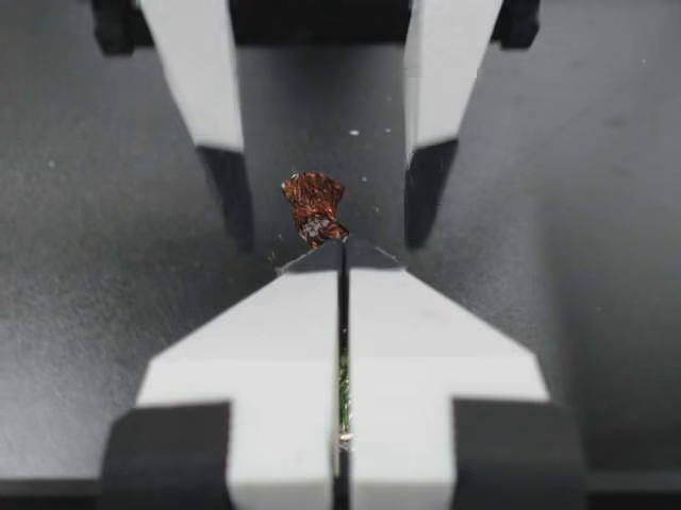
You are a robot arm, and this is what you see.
The real-world distance between the point at <246, 85> and the point at <142, 74> is approximately 7.1 centimeters.
From the look of it, the point at <142, 74> is 45.5 centimeters from the camera.
The distance from the camera to the point at <100, 306> comes out to 36.0 centimeters.
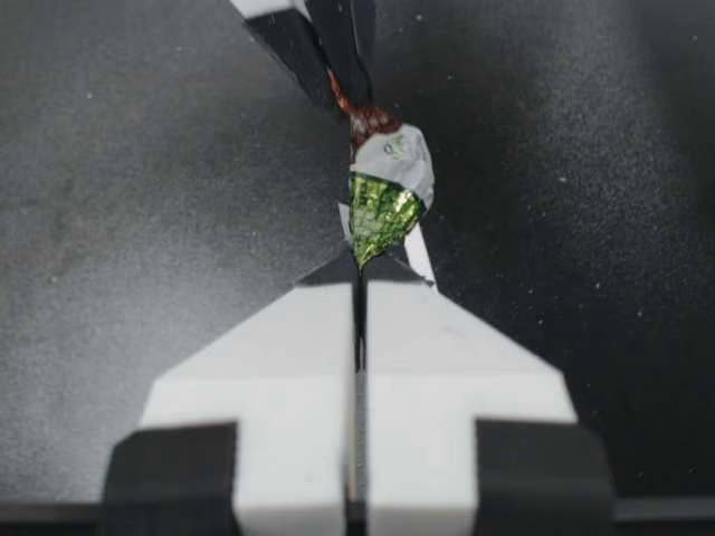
The real-world distance between the point at <686, 385> and the point at <98, 457> is approximately 27.9 centimeters.
From the look of it, the point at <686, 385> is 29.7 centimeters from the camera.
The distance from the camera to the point at <442, 221> comes out to 34.3 centimeters.
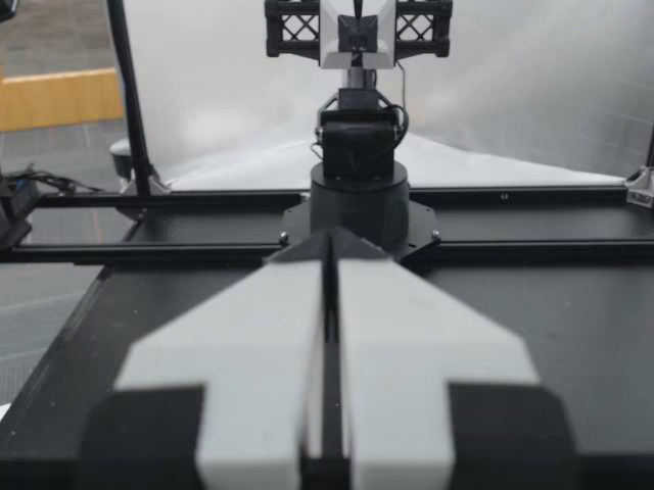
The real-world distance between the point at <488, 116> and the point at <620, 250> is approximately 46.9 centimeters.
From the look of it, the point at <602, 140> is 109.3 centimeters from the camera.
The distance from the camera to the point at <73, 359> comes out to 63.9 centimeters.
